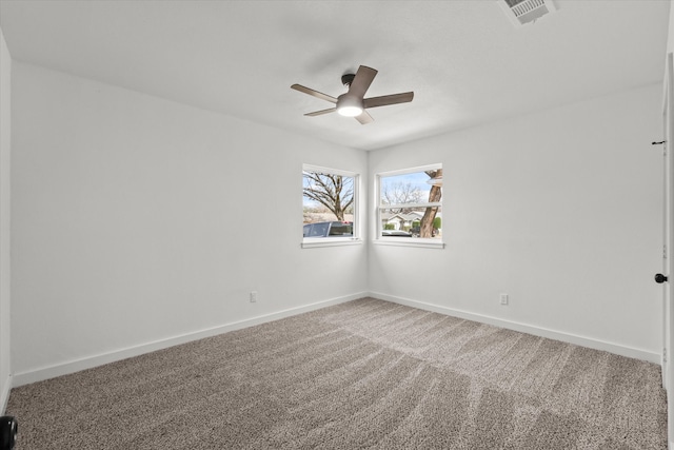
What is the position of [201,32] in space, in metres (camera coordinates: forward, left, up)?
(2.01, 0.85, 1.21)

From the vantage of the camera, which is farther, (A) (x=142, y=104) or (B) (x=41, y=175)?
(A) (x=142, y=104)

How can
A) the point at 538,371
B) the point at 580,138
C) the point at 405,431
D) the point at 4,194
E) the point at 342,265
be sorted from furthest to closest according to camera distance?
the point at 342,265, the point at 580,138, the point at 538,371, the point at 4,194, the point at 405,431

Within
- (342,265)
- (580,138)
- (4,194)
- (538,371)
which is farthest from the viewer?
(342,265)

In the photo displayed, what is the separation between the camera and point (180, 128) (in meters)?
3.16

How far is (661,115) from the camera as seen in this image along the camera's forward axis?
8.50 ft

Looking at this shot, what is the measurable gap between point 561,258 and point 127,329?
4166 millimetres

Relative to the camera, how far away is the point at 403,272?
4.62m

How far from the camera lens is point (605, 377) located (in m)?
2.45

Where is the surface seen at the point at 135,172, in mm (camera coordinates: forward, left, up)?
(2887, 1816, 474)

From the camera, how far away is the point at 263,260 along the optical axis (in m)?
3.84

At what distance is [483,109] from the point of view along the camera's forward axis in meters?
3.28

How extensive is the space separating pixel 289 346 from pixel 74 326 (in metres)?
1.77

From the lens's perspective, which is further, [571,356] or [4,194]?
[571,356]

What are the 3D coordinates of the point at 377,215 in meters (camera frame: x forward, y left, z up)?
(5.10, -0.64, 0.15)

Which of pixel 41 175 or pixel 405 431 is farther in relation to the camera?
pixel 41 175

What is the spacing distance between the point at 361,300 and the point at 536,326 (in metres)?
2.26

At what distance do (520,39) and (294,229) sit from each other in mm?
2995

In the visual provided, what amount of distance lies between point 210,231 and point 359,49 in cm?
230

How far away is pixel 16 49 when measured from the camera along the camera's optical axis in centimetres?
218

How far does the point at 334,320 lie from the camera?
3869mm

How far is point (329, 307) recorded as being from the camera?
14.7ft

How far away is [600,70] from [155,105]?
3.76 metres
